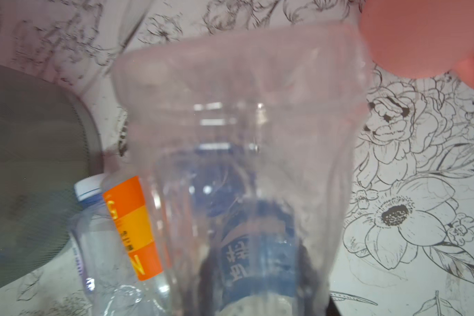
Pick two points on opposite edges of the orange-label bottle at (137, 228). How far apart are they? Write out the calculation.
Real size ≈ 2.7 cm
Edge pixels: (120, 235), (150, 224)
Size in the image = √((150 - 120)² + (235 - 224)²) = 32 px
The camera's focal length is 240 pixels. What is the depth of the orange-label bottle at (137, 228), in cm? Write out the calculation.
Distance from the camera = focal length × real size / size in the image = 240 × 2.7 / 32 = 20.2 cm
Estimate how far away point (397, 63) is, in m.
0.198
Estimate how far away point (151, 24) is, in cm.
27.7
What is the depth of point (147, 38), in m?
0.277
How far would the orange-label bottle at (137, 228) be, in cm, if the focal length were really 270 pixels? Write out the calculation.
Distance from the camera = focal length × real size / size in the image = 270 × 2.7 / 32 = 22.8 cm
